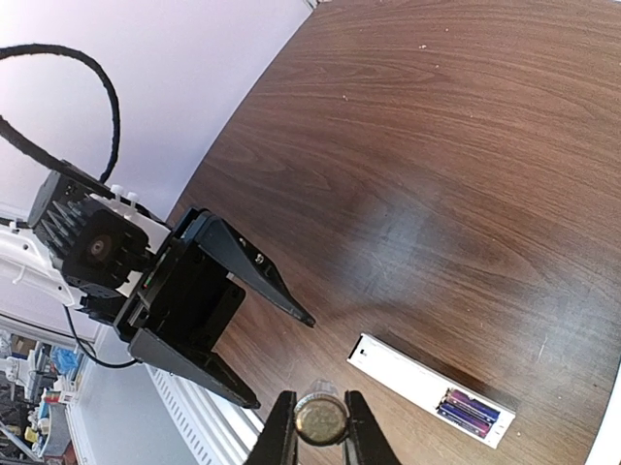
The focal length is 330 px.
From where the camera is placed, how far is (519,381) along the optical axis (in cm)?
20.7

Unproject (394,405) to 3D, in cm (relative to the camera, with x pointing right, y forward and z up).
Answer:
(7.0, 25.8, -15.5)

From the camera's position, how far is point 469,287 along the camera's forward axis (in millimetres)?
264

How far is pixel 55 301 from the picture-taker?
55.8 centimetres

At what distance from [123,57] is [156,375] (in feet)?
1.879

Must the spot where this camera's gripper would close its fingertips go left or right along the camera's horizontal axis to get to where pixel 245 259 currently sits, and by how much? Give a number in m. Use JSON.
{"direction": "left", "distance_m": 0.039}

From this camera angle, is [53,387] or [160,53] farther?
[53,387]

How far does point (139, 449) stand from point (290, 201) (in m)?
0.489

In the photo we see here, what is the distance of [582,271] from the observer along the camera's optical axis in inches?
8.18

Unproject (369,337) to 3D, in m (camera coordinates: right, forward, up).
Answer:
(0.047, 0.277, -0.094)

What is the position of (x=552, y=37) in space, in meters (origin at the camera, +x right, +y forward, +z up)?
(0.301, 0.291, 0.246)

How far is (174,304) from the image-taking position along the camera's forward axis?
0.603 ft

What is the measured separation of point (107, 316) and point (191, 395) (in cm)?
16.8

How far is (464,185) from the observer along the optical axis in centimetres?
30.2

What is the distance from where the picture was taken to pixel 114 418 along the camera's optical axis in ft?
1.604

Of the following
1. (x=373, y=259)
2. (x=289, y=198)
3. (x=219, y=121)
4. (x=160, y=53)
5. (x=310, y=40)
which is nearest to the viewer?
(x=373, y=259)

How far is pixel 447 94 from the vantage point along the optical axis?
0.354 meters

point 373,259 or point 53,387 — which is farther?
point 53,387

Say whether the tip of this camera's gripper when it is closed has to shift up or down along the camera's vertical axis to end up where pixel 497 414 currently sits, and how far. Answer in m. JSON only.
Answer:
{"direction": "down", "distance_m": 0.081}

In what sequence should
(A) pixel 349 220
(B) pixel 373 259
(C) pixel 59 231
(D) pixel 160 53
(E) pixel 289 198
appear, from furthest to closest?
(D) pixel 160 53, (E) pixel 289 198, (A) pixel 349 220, (B) pixel 373 259, (C) pixel 59 231

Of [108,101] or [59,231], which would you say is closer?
[59,231]

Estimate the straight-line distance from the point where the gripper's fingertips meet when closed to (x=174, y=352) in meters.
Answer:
0.105

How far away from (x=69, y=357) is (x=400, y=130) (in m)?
0.926

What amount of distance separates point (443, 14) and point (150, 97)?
0.545 m

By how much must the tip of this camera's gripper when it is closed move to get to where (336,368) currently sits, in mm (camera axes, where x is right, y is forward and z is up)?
(19, 213, -81)

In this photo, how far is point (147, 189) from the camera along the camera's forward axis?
1.976 ft

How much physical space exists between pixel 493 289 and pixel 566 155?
0.496 ft
